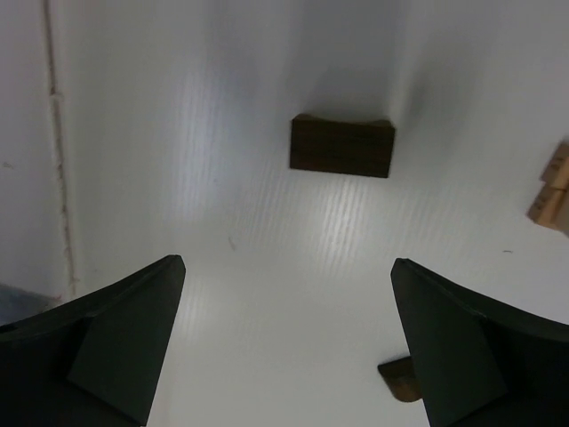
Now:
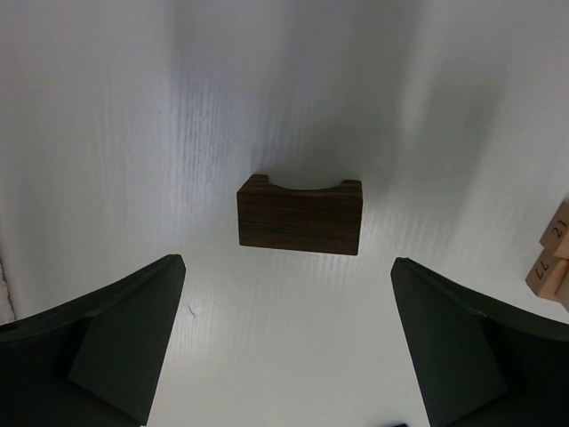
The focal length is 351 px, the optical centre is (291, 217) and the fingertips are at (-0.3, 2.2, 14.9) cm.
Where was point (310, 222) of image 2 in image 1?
[350, 147]
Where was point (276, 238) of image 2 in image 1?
[321, 161]
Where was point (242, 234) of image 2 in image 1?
[293, 158]
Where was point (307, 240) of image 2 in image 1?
[345, 163]
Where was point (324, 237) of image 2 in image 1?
[360, 160]
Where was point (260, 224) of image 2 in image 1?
[308, 149]
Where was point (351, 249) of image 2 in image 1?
[383, 172]
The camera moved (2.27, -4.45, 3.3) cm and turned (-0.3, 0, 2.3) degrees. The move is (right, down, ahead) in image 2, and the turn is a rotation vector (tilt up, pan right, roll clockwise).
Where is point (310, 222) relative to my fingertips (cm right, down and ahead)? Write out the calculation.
Same point in image 1: (350, 147)
Lens distortion: small
Corrected for the turn = (350, 147) rotated by (0.3, 0, -2.3) degrees = (347, 143)
Disparity in y = 143 − 222 = -79 px
Pixels from centre = 143 − 217 = -74 px
Depth = (focal length × move down − pixels from centre × move ahead) / disparity = (351 × (-4.45) − (-74) × 3.3) / (-79) = (-1561.95 − (-244.2)) / (-79) = -1317.75 / (-79) = 16.7 cm
Right of the camera = (x − centre x) × depth / focal length = (310 − 291) × 16.7 / 351 = 0.9 cm
Down from the camera = (y − centre y) × depth / focal length = (222 − 217) × 16.7 / 351 = 0.2 cm
Offset = (right, down, depth) − fingertips = (0.9, 0.2, 16.7) − (-0.3, 2.2, 14.9) = (1.2, -2.0, 1.8) cm
Is that point where the fingertips would close? no
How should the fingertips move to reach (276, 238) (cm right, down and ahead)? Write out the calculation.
Same point in image 1: (321, 161)
Lens distortion: small
Corrected for the turn = (321, 161) rotated by (0.3, 0, -2.3) degrees = (319, 158)
Disparity in y = 158 − 238 = -80 px
Pixels from centre = 158 − 217 = -59 px
Depth = (focal length × move down − pixels from centre × move ahead) / disparity = (351 × (-4.45) − (-59) × 3.3) / (-80) = (-1561.95 − (-194.7)) / (-80) = -1367.25 / (-80) = 17.1 cm
Right of the camera = (x − centre x) × depth / focal length = (276 − 291) × 17.1 / 351 = -0.7 cm
Down from the camera = (y − centre y) × depth / focal length = (238 − 217) × 17.1 / 351 = 1.0 cm
Offset = (right, down, depth) − fingertips = (-0.7, 1.0, 17.1) − (-0.3, 2.2, 14.9) = (-0.4, -1.2, 2.2) cm
Is that point where the fingertips would close? no
